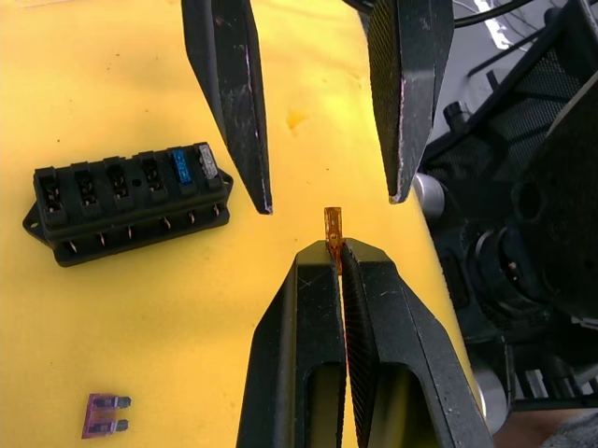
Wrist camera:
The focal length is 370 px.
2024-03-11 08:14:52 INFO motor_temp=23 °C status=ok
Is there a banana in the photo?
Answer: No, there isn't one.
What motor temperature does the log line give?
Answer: The log line gives a motor temperature of 23 °C.
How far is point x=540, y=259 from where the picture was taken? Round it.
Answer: 29 centimetres
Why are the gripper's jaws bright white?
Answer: They aren't white; they're black.
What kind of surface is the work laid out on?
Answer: The things are on a flat yellow surface.
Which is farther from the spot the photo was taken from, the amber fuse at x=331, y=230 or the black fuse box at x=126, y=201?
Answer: the black fuse box
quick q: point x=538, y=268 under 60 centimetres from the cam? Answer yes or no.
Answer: yes
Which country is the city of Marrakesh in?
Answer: Marrakesh is in Morocco.
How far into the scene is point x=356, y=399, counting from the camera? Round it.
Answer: 7 centimetres
